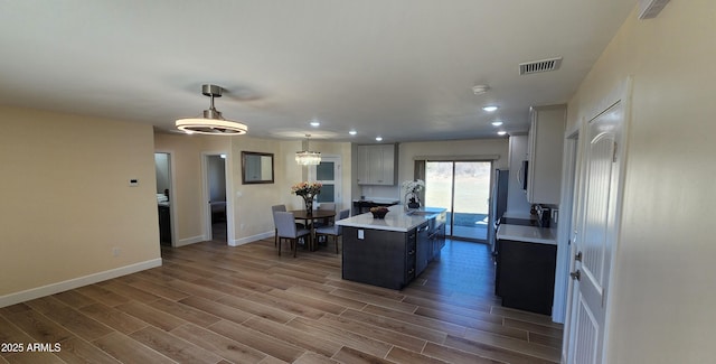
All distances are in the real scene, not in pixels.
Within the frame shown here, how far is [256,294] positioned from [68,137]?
3.21 metres

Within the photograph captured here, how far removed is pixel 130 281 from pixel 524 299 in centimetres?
517

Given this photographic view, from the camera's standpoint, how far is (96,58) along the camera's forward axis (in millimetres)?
1848

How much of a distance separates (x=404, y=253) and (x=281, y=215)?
98.3 inches

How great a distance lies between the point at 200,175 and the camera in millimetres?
6164

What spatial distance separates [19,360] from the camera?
237 centimetres

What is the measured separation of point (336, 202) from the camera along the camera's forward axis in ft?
23.9

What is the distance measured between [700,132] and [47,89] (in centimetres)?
415

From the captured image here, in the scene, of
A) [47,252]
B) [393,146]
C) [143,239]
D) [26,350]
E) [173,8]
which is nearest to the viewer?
[173,8]

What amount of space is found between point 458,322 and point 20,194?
17.3ft

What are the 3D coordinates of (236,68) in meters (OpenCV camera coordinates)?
(-0.86, -0.80, 2.02)

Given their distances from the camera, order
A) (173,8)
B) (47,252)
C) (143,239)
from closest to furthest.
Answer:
(173,8), (47,252), (143,239)

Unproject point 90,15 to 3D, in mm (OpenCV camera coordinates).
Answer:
(-1266, -788, 1342)

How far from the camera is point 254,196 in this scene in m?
6.29

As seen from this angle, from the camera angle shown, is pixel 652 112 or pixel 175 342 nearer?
pixel 652 112

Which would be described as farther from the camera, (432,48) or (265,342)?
(265,342)

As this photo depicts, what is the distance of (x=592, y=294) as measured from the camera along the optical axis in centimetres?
165

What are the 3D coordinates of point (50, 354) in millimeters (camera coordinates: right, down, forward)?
(-2636, 1479, 2438)

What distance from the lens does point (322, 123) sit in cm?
434

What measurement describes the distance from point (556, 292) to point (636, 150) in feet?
7.85

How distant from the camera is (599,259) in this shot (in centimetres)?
157

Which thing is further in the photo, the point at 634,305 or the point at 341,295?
the point at 341,295

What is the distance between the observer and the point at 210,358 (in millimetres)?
2379
